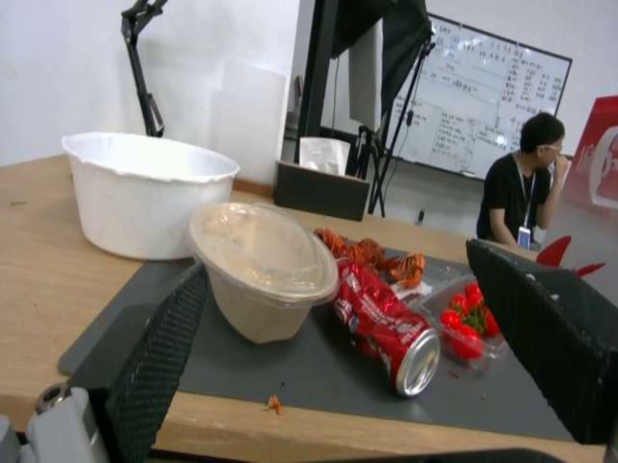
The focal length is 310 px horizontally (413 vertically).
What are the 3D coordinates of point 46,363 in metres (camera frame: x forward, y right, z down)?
(0.243, -0.206, 0.077)

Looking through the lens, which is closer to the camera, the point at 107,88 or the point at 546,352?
the point at 546,352

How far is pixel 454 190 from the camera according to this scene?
9.883ft

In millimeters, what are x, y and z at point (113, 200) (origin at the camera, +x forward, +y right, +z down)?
(364, -229, -29)

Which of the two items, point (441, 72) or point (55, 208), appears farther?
point (441, 72)

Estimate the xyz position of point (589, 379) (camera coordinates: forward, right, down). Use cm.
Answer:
(7.1, 6.4, 2.5)

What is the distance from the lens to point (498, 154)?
9.009 feet

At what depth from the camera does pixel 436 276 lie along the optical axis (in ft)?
1.89

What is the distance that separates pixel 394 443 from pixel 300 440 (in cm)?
7.6

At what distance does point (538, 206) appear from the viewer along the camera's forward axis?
2.07 m

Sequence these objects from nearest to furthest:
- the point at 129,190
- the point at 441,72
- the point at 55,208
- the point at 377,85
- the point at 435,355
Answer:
1. the point at 435,355
2. the point at 129,190
3. the point at 55,208
4. the point at 377,85
5. the point at 441,72

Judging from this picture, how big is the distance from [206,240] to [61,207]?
334mm

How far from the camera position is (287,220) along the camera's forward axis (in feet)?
1.34

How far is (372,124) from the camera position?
4.520ft

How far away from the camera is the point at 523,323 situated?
9.0cm

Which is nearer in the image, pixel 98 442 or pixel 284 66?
pixel 98 442

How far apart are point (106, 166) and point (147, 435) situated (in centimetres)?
34.2

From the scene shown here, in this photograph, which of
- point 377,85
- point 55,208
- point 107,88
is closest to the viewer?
point 55,208

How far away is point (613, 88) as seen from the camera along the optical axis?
8.838 feet

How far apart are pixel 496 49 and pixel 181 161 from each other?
2.88 meters

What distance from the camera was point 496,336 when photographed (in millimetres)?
412

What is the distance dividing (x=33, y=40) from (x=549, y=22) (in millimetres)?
3361

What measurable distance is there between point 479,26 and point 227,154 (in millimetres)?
2631
